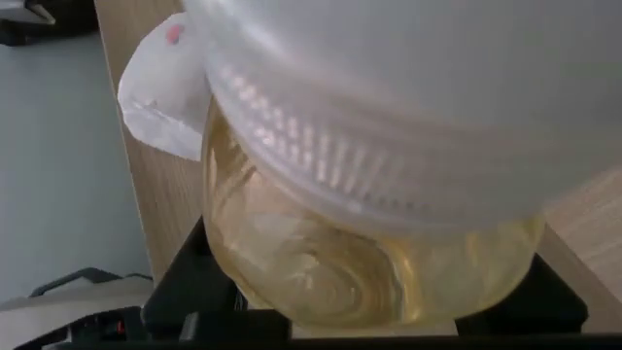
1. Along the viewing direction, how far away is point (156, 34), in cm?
37.7 centimeters
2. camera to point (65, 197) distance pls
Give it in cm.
113.0 centimeters
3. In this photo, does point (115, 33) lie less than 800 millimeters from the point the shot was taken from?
yes
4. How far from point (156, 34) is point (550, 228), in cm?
55.3 centimeters
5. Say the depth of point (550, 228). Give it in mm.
411 millimeters
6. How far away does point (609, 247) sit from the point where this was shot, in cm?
35.9 centimeters
